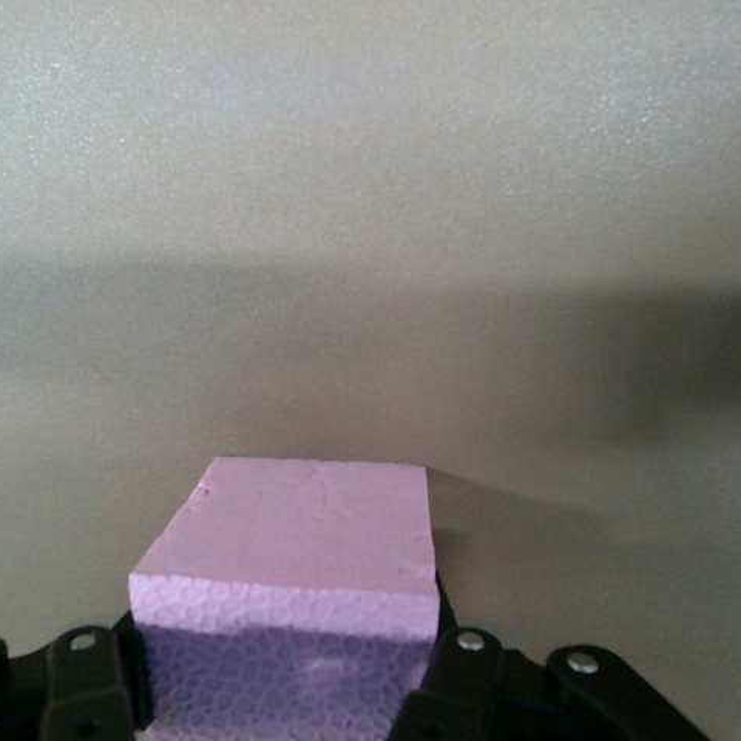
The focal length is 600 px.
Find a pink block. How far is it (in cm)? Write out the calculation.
Position in the image: (286, 598)
Edge pixels: (131, 599), (437, 599)
Apparent size = 437 - 131 = 306 px
Actual size ≈ 5.8 cm
Depth = focal length * actual size / apparent size = 600 * 5.8 / 306 = 11.4 cm
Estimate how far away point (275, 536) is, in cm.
12.7
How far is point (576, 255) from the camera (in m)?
0.147
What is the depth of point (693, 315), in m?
0.149
